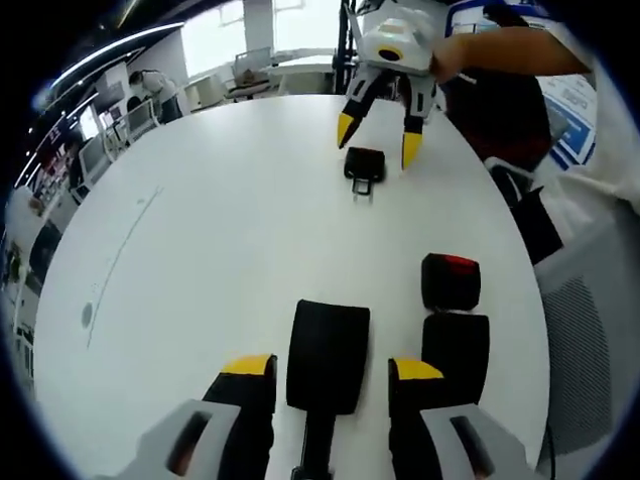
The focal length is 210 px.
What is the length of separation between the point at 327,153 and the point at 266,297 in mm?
226

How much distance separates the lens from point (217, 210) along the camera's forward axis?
24.1 cm

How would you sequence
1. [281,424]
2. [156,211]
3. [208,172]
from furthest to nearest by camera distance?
[208,172]
[156,211]
[281,424]

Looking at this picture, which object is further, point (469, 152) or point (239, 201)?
point (469, 152)

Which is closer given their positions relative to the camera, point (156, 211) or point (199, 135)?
point (156, 211)

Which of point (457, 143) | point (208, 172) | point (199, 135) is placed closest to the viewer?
point (208, 172)

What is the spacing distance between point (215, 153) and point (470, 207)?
0.416m

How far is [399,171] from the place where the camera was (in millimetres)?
273

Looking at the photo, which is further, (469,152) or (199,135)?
(199,135)

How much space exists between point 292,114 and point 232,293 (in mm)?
410

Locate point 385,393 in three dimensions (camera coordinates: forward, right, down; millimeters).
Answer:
(123, 48, 113)

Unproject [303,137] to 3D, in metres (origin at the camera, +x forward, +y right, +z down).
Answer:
(0.338, -0.029, -0.176)

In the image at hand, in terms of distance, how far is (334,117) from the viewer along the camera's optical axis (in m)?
0.399

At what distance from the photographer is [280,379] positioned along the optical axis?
135mm

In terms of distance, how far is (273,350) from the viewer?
14.8cm

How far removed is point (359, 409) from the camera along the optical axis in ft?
0.384

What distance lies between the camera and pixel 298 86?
1.717 m

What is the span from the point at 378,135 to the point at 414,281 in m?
0.281

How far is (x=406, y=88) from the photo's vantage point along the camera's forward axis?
210 millimetres

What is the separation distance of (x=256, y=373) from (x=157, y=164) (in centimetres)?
48.4

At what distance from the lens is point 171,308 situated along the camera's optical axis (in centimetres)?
16.8

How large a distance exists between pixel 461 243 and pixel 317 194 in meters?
0.173

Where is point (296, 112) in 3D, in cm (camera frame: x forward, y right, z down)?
(42.9, -5.6, -29.5)
